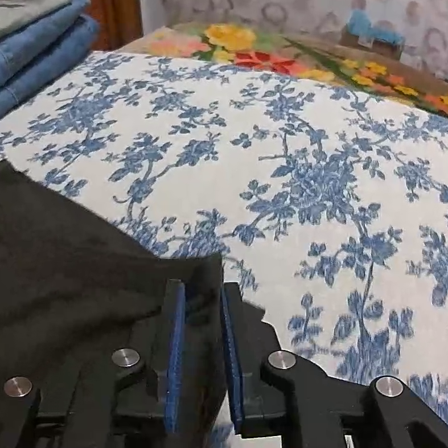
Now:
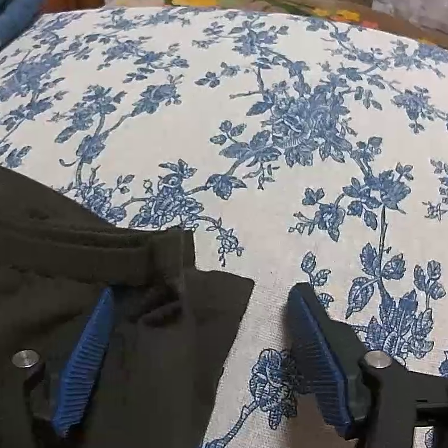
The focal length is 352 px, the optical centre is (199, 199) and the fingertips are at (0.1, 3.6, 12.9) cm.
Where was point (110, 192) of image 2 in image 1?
[156, 230]
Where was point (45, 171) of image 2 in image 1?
[101, 204]
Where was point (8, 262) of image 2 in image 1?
[70, 274]
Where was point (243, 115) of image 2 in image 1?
[268, 176]
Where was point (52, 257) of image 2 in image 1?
[113, 271]
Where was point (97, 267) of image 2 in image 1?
[154, 280]
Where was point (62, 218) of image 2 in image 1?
[117, 245]
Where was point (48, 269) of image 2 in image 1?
[107, 281]
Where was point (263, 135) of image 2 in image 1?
[282, 195]
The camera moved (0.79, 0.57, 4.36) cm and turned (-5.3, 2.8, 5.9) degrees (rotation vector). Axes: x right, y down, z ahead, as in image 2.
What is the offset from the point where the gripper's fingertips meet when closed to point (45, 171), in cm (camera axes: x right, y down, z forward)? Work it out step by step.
In image 1: (101, 204)
Lens distortion: too large to triangulate
Depth by eye ≈ 17.9 cm
Right of the camera ≈ -8.4 cm
Down from the camera ≈ -1.6 cm
From the fingertips = (right, down, depth) - fingertips = (-8.4, -1.6, 17.9) - (0.1, 3.6, 12.9) = (-8.5, -5.2, 5.0) cm
If I closed now, would that point be between the fingertips? no
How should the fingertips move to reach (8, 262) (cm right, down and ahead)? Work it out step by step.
In image 1: (70, 274)
Lens distortion: too large to triangulate
Depth by eye ≈ 12.7 cm
Right of the camera ≈ -7.8 cm
Down from the camera ≈ 2.6 cm
From the fingertips = (right, down, depth) - fingertips = (-7.8, 2.6, 12.7) - (0.1, 3.6, 12.9) = (-7.9, -1.0, -0.2) cm
If I closed now, would that point be between the fingertips? no
